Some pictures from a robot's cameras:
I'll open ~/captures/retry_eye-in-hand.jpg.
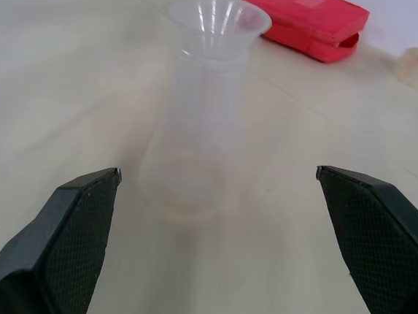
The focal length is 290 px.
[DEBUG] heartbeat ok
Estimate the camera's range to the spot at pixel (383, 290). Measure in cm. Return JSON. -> {"value_cm": 6.7}
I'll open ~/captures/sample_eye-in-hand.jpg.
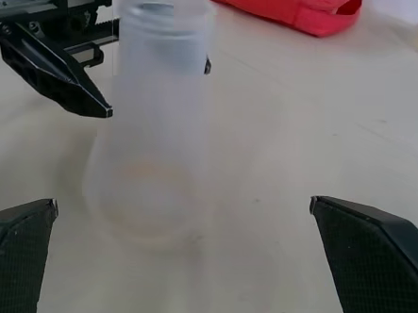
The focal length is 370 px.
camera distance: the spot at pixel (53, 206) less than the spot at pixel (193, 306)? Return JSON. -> {"value": true}
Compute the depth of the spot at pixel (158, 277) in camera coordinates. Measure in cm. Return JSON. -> {"value_cm": 21.3}
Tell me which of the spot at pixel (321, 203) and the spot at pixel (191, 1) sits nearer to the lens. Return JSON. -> {"value": "spot at pixel (321, 203)"}
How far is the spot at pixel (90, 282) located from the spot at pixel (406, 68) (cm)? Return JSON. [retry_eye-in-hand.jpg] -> {"value_cm": 68.9}
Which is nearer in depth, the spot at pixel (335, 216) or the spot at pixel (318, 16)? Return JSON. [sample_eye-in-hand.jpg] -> {"value": "spot at pixel (335, 216)"}
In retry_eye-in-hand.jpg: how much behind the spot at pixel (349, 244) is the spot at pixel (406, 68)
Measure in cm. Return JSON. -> {"value_cm": 49.1}
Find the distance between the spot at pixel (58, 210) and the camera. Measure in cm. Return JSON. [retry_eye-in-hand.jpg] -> {"value_cm": 6.5}
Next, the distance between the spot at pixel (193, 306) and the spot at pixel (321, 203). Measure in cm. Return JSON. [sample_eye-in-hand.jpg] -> {"value_cm": 13.0}
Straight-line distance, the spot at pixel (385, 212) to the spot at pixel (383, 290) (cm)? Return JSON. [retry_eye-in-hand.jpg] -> {"value_cm": 1.8}
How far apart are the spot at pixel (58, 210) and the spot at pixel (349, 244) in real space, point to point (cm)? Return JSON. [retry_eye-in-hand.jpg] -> {"value_cm": 7.7}
